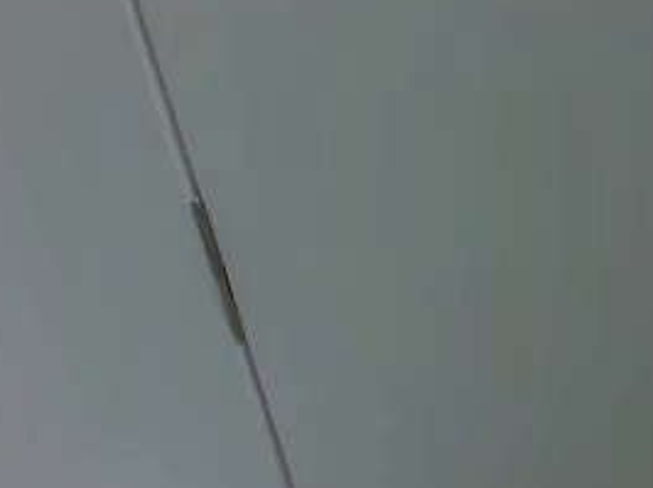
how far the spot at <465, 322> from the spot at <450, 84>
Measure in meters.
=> 0.066m
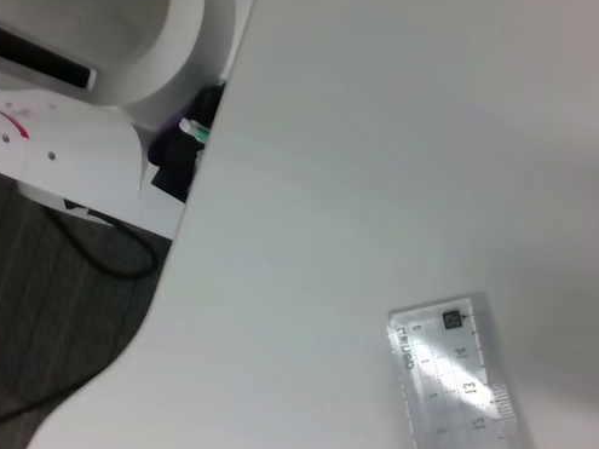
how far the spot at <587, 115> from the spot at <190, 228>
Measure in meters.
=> 0.124m
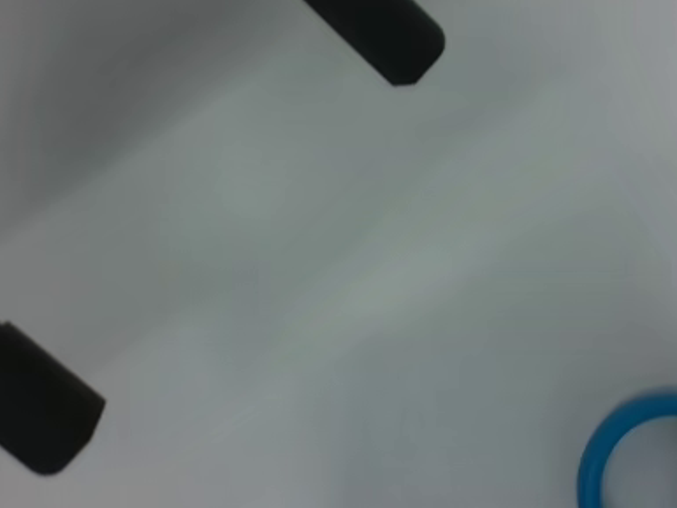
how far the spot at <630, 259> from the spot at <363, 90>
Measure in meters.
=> 0.063m
